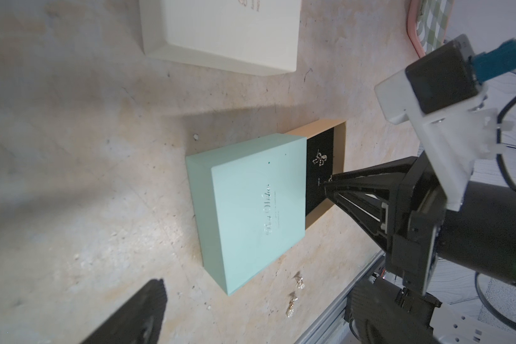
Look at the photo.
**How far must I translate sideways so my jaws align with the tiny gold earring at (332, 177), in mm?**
That's 81 mm to the right.

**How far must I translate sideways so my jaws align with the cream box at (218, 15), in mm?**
That's 17 mm to the left.

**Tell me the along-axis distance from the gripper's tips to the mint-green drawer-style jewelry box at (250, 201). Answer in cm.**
Still 5.7 cm.

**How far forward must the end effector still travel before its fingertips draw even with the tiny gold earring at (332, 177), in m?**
Looks like 0.126 m.

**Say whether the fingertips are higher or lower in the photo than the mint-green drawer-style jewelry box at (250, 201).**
In the photo, the fingertips appear lower than the mint-green drawer-style jewelry box at (250, 201).

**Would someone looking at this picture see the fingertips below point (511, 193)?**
Yes.

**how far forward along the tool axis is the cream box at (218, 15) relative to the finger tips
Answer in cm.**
That'd be 6.5 cm.

